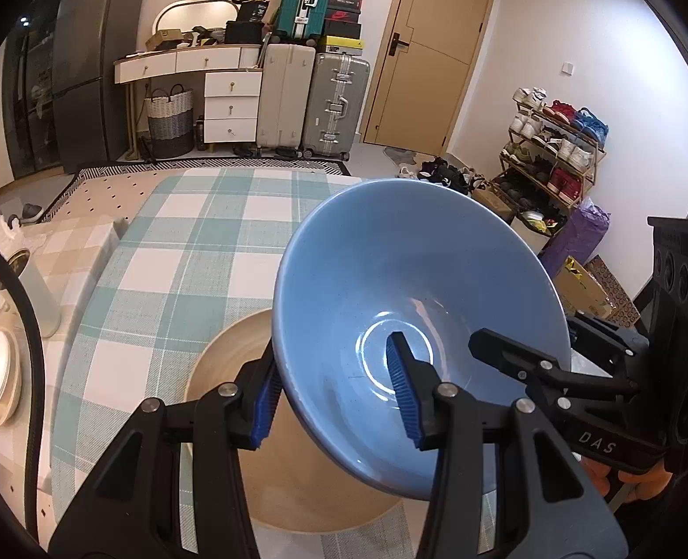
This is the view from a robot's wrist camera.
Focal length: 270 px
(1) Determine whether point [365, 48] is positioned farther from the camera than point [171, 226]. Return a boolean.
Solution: True
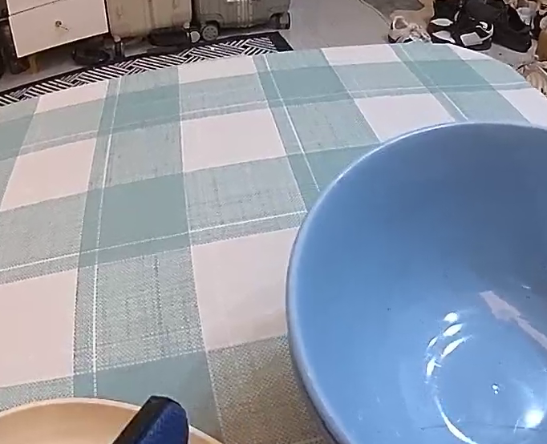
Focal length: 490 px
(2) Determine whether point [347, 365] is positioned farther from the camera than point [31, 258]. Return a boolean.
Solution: False
